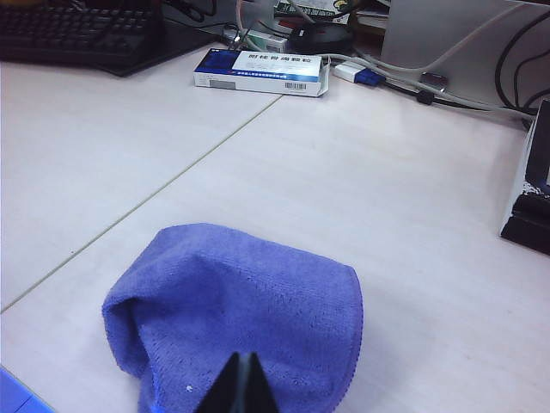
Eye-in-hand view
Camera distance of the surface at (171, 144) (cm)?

48.1

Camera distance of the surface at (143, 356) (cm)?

26.1

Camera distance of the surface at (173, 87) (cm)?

59.4

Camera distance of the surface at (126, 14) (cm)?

66.6

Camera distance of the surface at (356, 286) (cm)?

25.9

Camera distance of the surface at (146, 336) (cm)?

25.0

